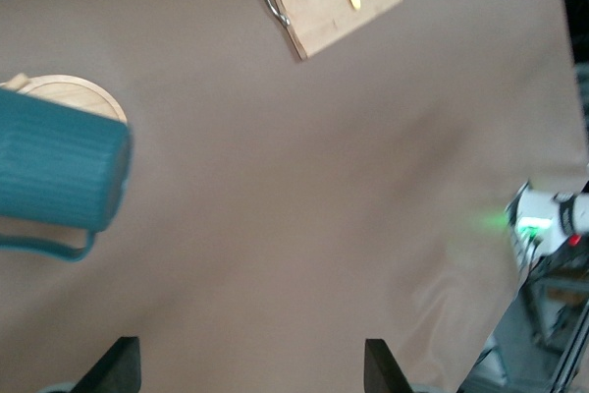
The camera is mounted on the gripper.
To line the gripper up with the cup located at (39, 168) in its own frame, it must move 3.0 inches up.
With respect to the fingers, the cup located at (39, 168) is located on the left.
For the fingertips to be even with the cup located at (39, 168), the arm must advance 2.3 inches.
